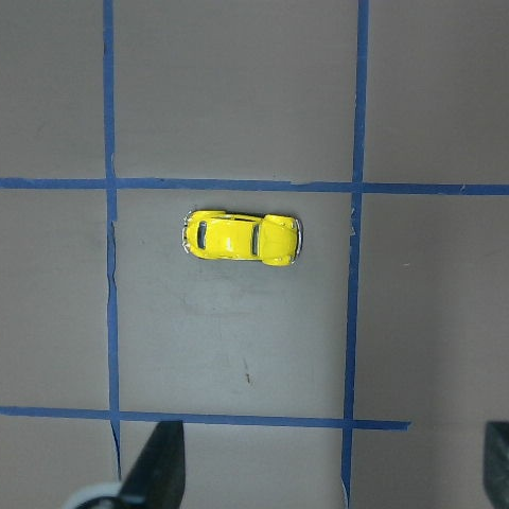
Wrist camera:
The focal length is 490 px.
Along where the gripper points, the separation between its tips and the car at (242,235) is 11.5in.
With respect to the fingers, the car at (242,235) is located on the left.
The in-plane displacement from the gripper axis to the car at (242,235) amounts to 2.4in left and 1.7in up.
